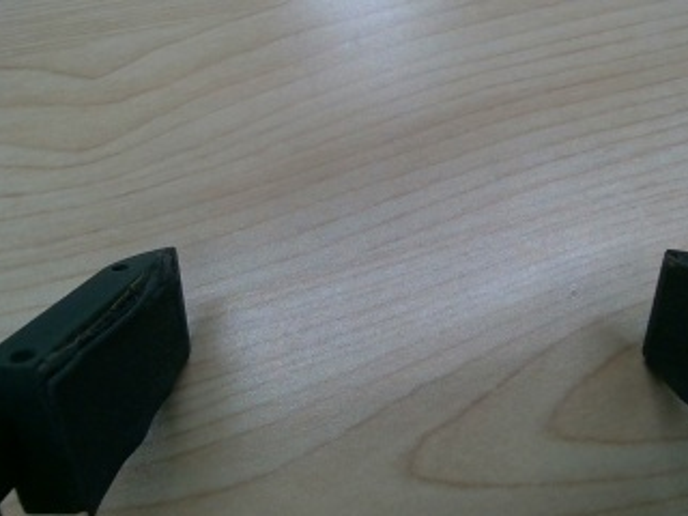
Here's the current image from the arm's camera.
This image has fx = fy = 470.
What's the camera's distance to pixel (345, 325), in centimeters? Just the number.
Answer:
9.9
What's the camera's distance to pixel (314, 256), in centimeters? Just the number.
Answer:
10.6
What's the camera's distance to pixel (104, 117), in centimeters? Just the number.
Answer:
12.6
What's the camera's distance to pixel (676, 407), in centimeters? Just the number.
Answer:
8.8
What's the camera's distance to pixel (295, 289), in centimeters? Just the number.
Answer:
10.3
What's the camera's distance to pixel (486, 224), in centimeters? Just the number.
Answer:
10.7
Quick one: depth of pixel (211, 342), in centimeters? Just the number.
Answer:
9.9
